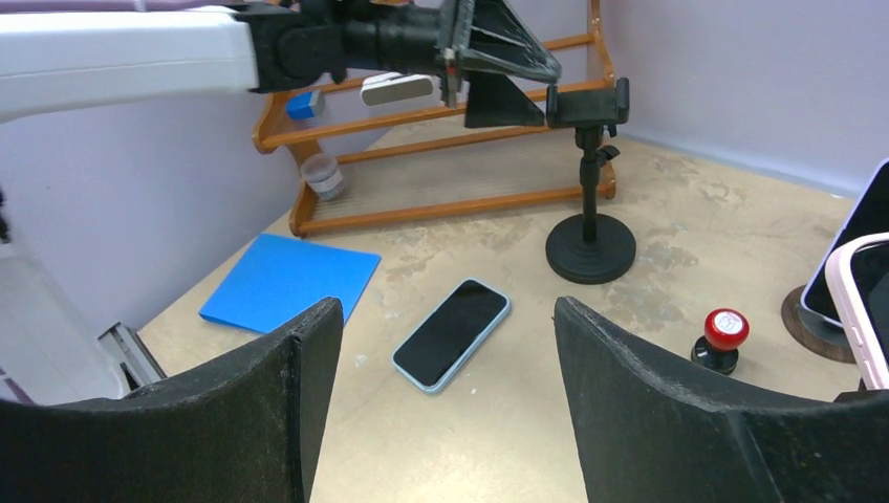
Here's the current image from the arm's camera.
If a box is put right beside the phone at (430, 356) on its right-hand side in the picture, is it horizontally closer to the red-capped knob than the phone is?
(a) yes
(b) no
(a) yes
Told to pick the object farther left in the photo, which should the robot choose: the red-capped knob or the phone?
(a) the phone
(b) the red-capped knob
(a) the phone
